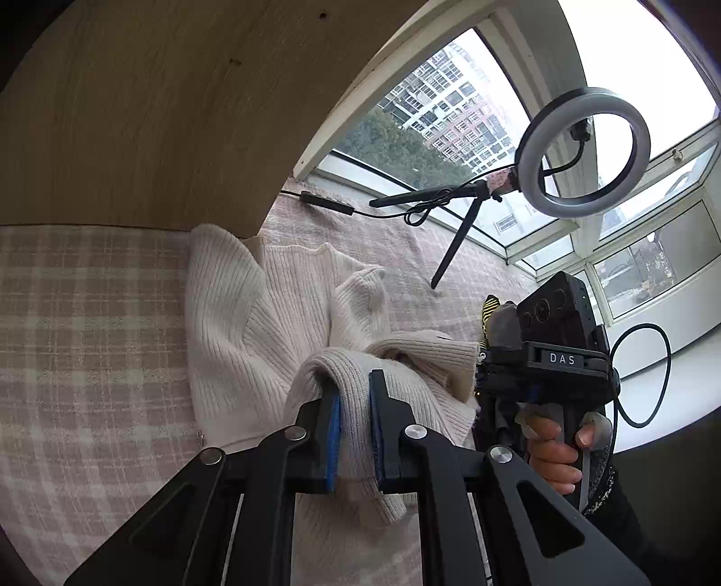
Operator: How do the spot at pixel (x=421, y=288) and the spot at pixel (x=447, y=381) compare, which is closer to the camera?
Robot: spot at pixel (x=447, y=381)
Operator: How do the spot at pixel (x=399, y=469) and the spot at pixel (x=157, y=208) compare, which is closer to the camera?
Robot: spot at pixel (x=399, y=469)
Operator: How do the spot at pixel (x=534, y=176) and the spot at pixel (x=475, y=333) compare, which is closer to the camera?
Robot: spot at pixel (x=534, y=176)
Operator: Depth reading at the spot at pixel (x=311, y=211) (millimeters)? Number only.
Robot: 324
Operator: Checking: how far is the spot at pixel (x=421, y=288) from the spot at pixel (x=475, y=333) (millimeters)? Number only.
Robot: 172
